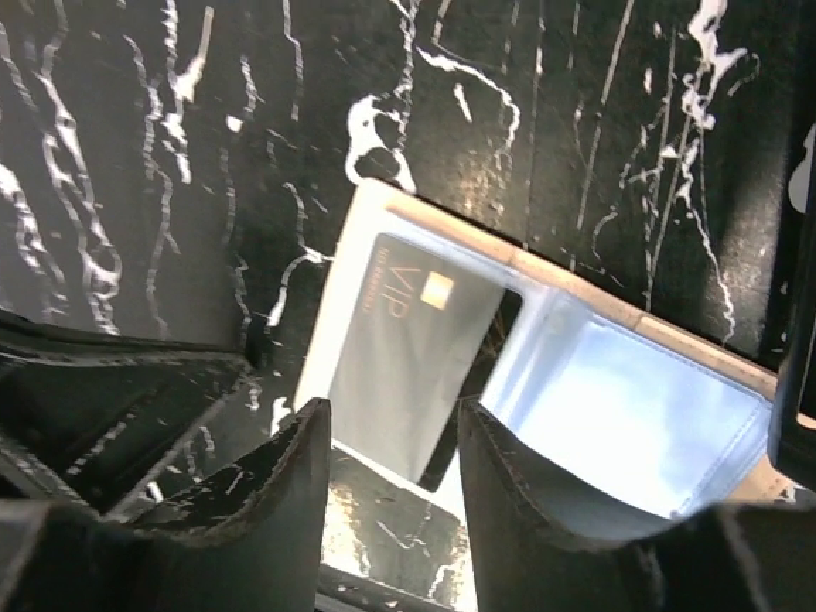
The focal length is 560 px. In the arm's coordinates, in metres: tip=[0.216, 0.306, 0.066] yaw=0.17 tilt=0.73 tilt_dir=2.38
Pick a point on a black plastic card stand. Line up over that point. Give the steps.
Black plastic card stand: at (813, 380)
Where the gripper would land: (466, 363)
Offset right in the image ≈ 0.092 m
Offset up in the image ≈ 0.019 m, ignoring height (the point only appears below the landing spot because of the viewpoint)
Image right, in the arm's axes = (cos(yaw), sin(yaw)) = (cos(0.17), sin(0.17)) = (0.986, 0.169)
Image up, in the arm's axes = (-sin(yaw), cos(yaw)) = (-0.169, 0.986)
Move = offset right * image right + offset up * image up = 0.092 * (0.986, 0.169) + 0.019 * (-0.169, 0.986) = (0.088, 0.034) m
New position = tip + move = (0.216, 0.306) + (0.088, 0.034) = (0.304, 0.340) m
Length of the move = sqrt(0.088^2 + 0.034^2) = 0.094 m
Lined up to begin with (within 0.02 m)? 0.094 >= 0.02, so no
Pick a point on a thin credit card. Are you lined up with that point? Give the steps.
Thin credit card: at (417, 339)
Where the gripper would land: (466, 363)
Offset right in the image ≈ -0.019 m
Offset up in the image ≈ 0.005 m
Image right, in the arm's axes = (cos(yaw), sin(yaw)) = (cos(0.17), sin(0.17)) = (0.986, 0.169)
Image up, in the arm's axes = (-sin(yaw), cos(yaw)) = (-0.169, 0.986)
Move = offset right * image right + offset up * image up = -0.019 * (0.986, 0.169) + 0.005 * (-0.169, 0.986) = (-0.020, 0.002) m
New position = tip + move = (0.216, 0.306) + (-0.020, 0.002) = (0.196, 0.308) m
Length of the move = sqrt((-0.020)^2 + 0.002^2) = 0.02010 m
Lined up (within 0.02 m)? 0.02010 >= 0.02, so no
